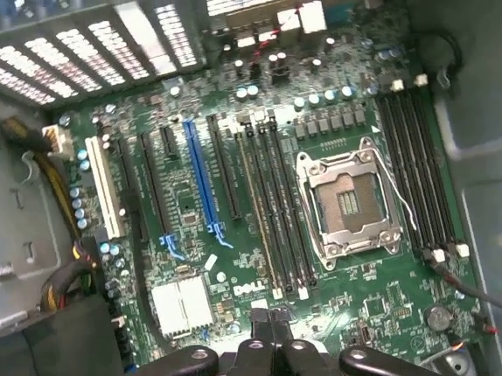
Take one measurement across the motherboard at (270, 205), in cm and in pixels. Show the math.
Physical span ≈ 30.6 cm
Edges: (99, 247), (446, 164)
Span in the image = √((446 - 99)² + (247 - 164)²) = 357 px
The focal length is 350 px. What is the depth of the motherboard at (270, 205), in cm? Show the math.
Depth = focal length · physical span / span in the image = 350 · 30.6 / 357 = 30.0 cm
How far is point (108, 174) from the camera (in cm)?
29.6
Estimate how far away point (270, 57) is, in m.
0.29
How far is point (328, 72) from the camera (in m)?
0.30
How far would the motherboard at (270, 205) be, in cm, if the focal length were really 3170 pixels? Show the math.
Depth = focal length · physical span / span in the image = 3170 · 30.6 / 357 = 271.7 cm
